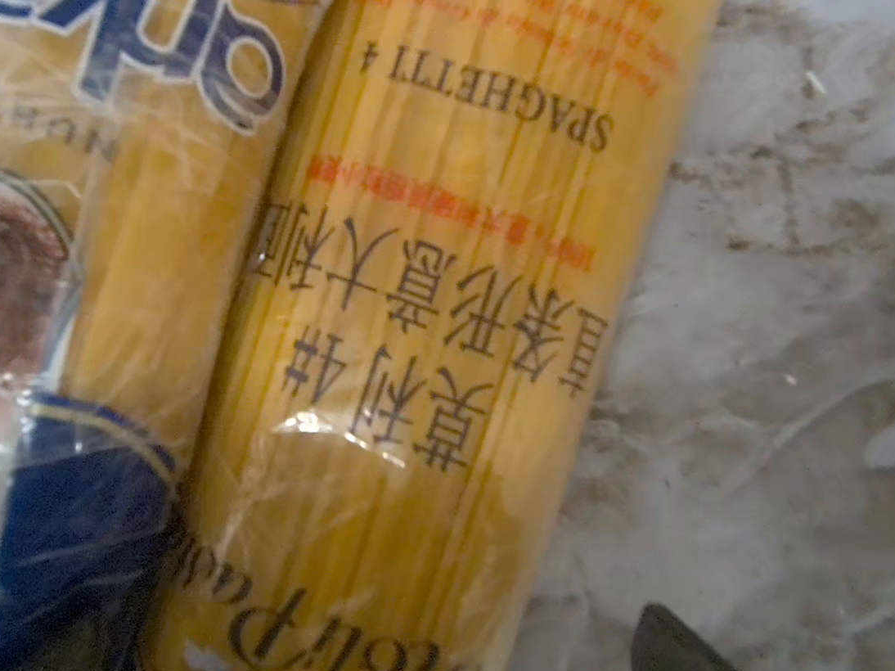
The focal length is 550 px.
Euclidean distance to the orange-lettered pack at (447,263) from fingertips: 2.4 inches.
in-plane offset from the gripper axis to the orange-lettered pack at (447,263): Right by 0.5 inches and up by 2.2 inches.
